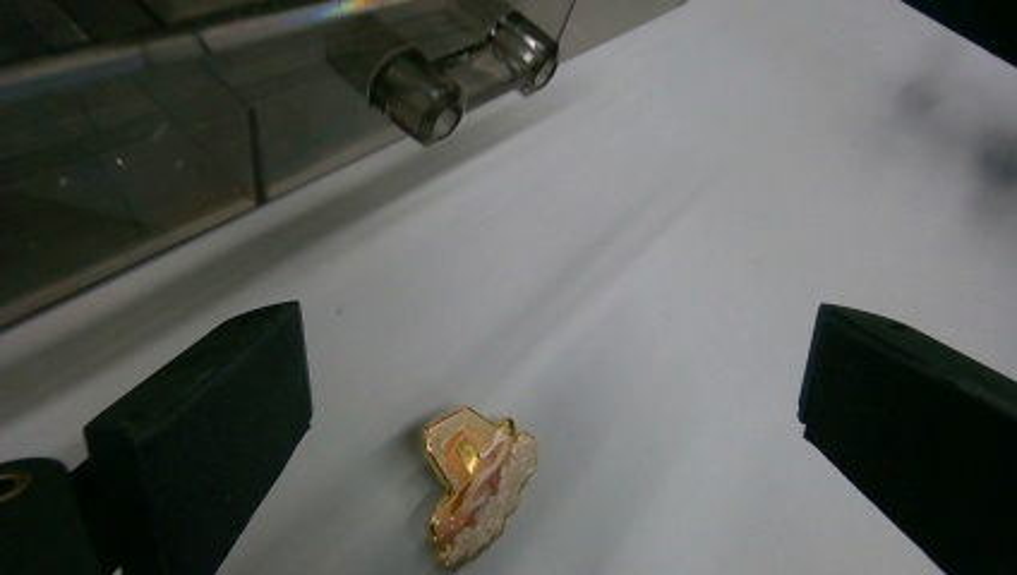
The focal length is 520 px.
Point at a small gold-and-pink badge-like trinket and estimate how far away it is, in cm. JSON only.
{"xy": [480, 456], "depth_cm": 13.1}
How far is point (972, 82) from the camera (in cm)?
41.1
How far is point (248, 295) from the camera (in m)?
0.147
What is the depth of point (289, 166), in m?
0.076
